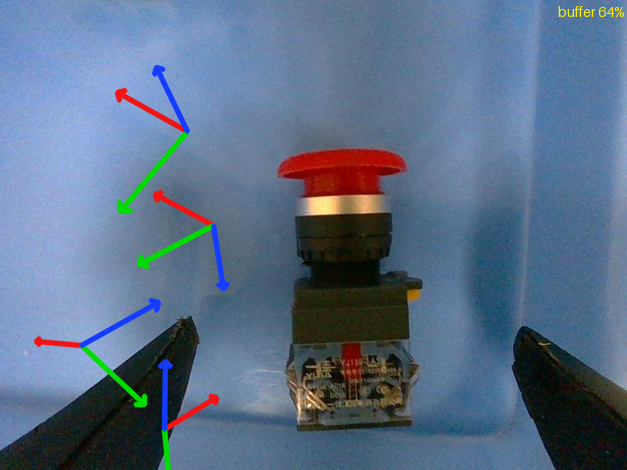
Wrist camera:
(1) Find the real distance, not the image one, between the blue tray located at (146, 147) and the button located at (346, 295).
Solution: 9 cm
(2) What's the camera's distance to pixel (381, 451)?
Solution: 13 cm
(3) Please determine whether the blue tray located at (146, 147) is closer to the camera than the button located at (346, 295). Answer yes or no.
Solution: no
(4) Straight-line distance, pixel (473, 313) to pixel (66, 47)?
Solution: 18 cm
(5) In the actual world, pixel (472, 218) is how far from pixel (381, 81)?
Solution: 6 cm
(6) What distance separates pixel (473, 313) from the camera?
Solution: 14 cm
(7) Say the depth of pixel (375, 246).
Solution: 11 cm
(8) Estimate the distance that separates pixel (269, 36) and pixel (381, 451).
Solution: 15 cm
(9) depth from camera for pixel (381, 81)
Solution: 14 cm
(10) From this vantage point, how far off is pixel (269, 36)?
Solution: 14 cm
